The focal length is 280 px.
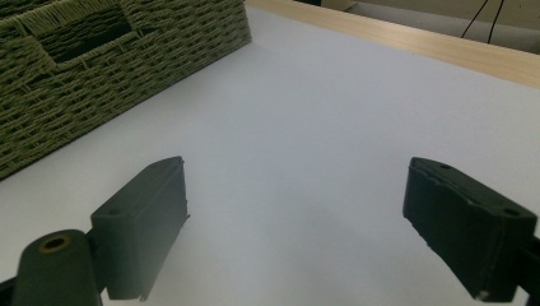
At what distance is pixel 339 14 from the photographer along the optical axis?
0.467 metres

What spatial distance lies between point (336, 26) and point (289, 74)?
0.577 feet

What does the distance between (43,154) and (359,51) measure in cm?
37.3

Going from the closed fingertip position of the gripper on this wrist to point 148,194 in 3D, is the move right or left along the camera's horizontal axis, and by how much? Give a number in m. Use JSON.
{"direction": "left", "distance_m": 0.042}

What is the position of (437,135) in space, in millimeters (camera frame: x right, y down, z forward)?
(142, -14, 233)

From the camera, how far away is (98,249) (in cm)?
6.5

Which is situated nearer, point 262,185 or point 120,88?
point 262,185

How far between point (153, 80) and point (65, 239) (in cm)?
30.2

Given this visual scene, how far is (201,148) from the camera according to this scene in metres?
0.265

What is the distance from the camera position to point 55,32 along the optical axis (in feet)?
0.823

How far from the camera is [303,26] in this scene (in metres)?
0.411

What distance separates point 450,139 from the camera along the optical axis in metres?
0.229

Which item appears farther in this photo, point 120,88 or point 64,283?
point 120,88

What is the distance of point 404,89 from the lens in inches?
10.98

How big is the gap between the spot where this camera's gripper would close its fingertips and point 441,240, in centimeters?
5.6

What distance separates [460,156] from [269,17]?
14.08 inches

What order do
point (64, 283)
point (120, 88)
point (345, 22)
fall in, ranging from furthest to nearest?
1. point (345, 22)
2. point (120, 88)
3. point (64, 283)

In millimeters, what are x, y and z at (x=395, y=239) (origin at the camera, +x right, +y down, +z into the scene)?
(83, 57, 181)

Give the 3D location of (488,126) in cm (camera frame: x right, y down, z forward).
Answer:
(18.4, -2.1, 23.1)

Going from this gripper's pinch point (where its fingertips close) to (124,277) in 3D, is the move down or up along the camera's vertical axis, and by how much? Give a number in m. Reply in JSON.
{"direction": "down", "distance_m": 0.024}

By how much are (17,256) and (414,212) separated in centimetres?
28.0

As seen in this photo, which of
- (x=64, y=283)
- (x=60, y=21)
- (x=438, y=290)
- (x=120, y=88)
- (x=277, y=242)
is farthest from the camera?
(x=120, y=88)

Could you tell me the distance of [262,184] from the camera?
0.227 meters

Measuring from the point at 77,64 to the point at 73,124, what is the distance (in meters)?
0.063

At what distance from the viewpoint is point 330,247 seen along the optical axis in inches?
7.22

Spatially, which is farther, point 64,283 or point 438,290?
point 438,290

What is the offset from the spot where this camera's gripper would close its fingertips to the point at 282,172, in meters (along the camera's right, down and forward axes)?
(0.002, 0.011, 0.119)
